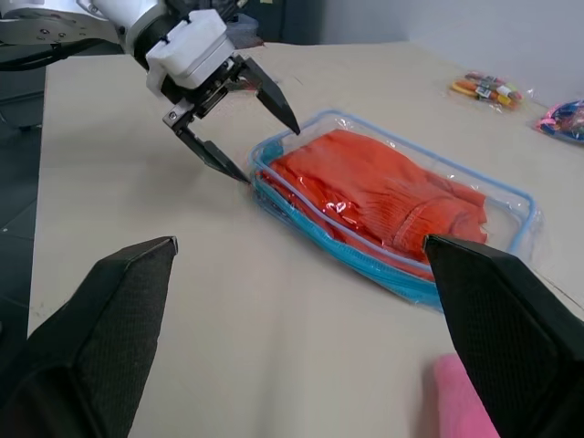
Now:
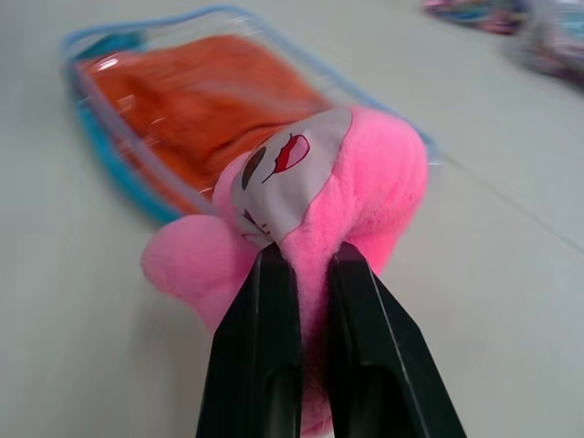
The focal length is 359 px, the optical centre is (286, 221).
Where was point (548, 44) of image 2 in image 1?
out of view
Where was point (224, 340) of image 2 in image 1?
on the gripper
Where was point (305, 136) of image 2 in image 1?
moved
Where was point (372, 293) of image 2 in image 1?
on the gripper
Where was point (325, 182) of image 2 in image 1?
moved
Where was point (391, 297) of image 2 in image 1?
on the gripper
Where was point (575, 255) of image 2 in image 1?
out of view
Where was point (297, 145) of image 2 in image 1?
moved
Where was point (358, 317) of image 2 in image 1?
on the gripper
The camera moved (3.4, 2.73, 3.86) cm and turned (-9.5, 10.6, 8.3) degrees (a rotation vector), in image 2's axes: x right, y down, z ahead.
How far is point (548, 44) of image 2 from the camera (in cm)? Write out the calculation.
In image 1: out of view, so can't triangulate
Depth by eye: about 45.0 cm
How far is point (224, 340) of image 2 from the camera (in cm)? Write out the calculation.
In image 1: it moves with the camera, so can't triangulate
Depth by eye: about 6.3 cm
